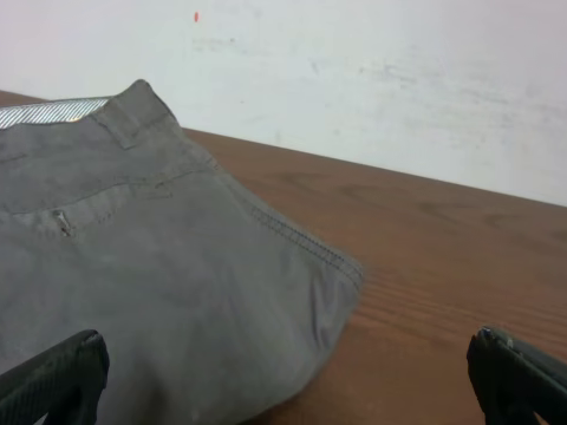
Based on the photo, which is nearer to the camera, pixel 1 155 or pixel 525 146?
pixel 1 155

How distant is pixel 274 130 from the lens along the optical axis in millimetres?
604

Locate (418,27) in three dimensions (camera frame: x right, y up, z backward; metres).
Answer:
(0.181, 0.247, -0.507)

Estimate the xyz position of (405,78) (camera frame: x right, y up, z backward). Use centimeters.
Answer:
(17.3, 19.0, -53.9)

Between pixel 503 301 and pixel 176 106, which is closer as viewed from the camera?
pixel 503 301

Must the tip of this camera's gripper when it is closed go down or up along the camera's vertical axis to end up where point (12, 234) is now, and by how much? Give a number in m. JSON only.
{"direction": "up", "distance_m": 0.023}

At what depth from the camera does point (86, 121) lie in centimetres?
30.4

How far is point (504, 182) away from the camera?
598 millimetres

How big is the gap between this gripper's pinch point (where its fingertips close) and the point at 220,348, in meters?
0.094

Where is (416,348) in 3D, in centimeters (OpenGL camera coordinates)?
(11.1, -11.4, -31.6)

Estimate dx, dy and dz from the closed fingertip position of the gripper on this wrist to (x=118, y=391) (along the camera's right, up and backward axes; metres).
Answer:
(-0.063, -0.034, -0.050)

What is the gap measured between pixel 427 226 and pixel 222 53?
1.223ft

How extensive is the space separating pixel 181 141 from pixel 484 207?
45.8cm

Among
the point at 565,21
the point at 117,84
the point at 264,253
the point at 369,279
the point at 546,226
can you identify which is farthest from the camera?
the point at 117,84

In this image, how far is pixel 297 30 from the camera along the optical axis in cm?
52.7

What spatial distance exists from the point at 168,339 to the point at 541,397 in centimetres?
13.9

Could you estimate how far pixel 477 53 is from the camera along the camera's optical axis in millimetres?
513

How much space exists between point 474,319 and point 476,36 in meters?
0.375

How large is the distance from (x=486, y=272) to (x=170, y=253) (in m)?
0.362

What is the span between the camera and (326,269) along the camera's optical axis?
241 mm

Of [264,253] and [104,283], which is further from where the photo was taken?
[264,253]

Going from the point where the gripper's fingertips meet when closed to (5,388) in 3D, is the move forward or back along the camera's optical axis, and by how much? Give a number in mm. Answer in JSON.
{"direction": "back", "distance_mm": 30}

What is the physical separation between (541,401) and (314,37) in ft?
1.760

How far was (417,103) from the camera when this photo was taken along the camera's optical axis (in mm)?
555

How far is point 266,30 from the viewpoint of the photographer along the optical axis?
0.532 metres

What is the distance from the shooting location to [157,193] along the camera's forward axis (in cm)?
25.1

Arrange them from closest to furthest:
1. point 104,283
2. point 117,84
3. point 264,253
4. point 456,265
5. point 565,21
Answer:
point 104,283
point 264,253
point 456,265
point 565,21
point 117,84
